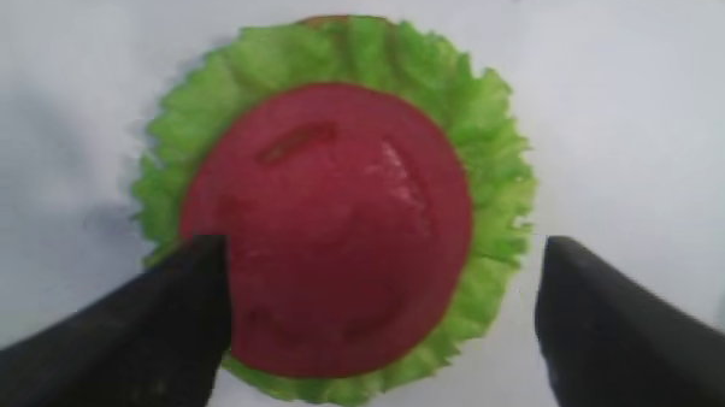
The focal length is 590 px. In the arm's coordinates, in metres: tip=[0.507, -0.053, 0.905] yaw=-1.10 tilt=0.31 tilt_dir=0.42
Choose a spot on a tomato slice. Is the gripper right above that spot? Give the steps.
Tomato slice: pixel (328, 225)
Going straight down, the gripper lands at: (384, 248)
Error right in the picture ≈ -0.015 m
Error up in the picture ≈ 0.006 m
Picture right, in the arm's axes = (cos(yaw), sin(yaw)) = (cos(-1.10), sin(-1.10)) = (0.454, -0.891)
Picture up, in the arm's axes = (-sin(yaw), cos(yaw)) = (0.891, 0.454)
Move = error right × picture right + error up × picture up = -0.015 × (0.454, -0.891) + 0.006 × (0.891, 0.454) = (-0.001, 0.016) m
Target = tip + move = (0.507, -0.053) + (-0.001, 0.016) = (0.506, -0.037) m
Distance to move = √((-0.001)² + 0.016²) = 0.016 m
Lined up (within 0.02 m)? 0.016 < 0.02, so yes
